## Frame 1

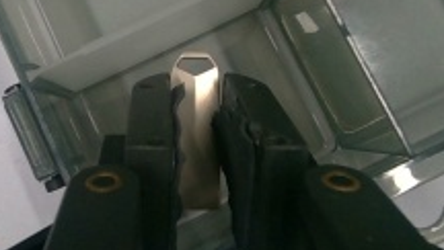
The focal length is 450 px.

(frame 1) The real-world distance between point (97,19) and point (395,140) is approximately three inches.
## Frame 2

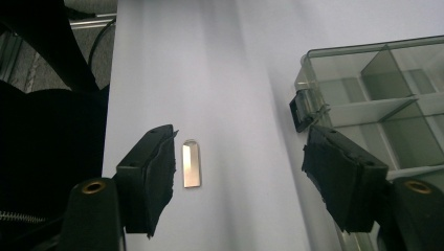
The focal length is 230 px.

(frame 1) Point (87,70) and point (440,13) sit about four inches from each other.
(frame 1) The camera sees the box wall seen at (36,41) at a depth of five inches.
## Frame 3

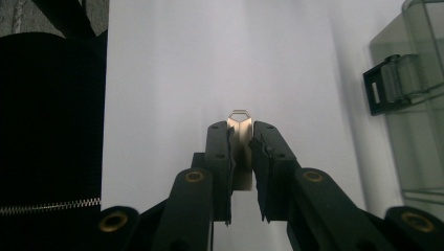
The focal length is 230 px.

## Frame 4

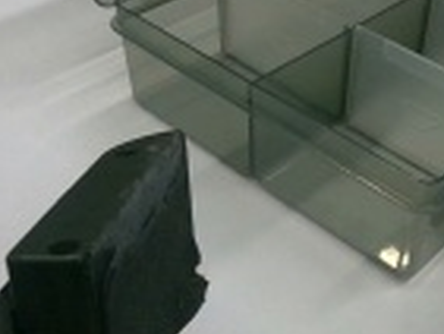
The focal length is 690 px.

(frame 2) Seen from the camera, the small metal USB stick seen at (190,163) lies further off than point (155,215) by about four inches.
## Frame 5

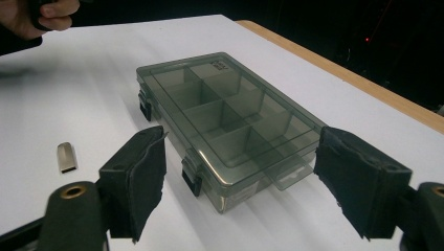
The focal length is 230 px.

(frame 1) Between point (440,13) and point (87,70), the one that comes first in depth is point (87,70).
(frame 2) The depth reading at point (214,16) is ten inches.
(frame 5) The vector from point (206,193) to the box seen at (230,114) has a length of four inches.
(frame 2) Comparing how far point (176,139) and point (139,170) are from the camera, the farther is point (176,139).
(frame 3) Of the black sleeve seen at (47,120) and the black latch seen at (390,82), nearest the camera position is the black latch.
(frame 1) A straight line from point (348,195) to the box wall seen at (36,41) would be four inches long.
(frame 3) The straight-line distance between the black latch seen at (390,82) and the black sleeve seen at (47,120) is nine inches.
